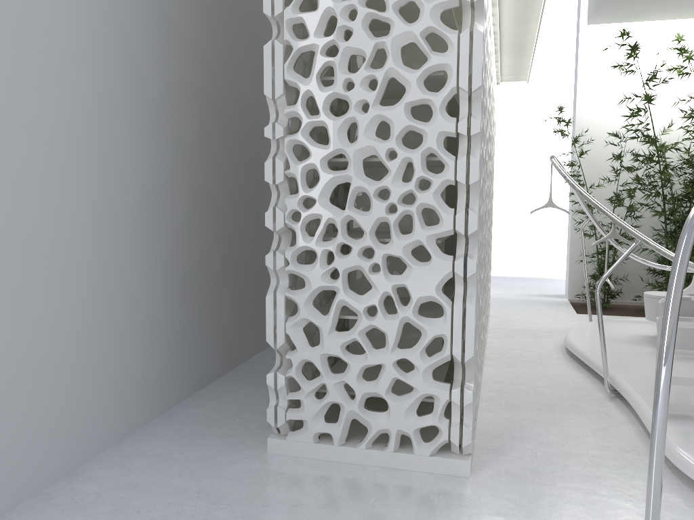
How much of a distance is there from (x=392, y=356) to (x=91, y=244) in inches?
76.1

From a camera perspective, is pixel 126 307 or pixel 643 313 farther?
pixel 643 313

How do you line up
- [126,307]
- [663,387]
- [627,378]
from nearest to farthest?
[663,387], [126,307], [627,378]

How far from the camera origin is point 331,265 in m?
3.56

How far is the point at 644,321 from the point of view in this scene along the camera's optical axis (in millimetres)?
7197

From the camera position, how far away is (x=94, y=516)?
304cm

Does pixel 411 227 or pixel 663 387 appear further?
pixel 411 227

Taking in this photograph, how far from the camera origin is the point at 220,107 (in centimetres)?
522

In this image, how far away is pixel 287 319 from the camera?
3718 mm

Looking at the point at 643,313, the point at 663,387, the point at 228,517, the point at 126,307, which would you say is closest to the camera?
the point at 663,387

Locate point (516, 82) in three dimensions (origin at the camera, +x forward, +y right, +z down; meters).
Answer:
(7.94, 2.23, -2.34)

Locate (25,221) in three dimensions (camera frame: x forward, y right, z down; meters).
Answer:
(3.13, -1.67, -0.20)

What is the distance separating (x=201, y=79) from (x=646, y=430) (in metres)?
4.27

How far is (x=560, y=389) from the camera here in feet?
16.7

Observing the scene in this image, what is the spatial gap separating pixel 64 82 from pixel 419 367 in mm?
2579

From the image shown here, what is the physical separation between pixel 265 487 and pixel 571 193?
284 inches

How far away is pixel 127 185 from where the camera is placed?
3970 millimetres

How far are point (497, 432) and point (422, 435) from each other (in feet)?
2.09

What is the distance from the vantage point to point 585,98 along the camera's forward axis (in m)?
9.28

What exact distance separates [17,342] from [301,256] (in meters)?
1.73

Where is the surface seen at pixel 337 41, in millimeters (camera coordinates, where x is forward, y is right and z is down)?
(3416, -52, -1242)

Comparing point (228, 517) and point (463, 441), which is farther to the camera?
point (463, 441)

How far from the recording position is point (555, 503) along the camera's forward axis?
10.5 feet
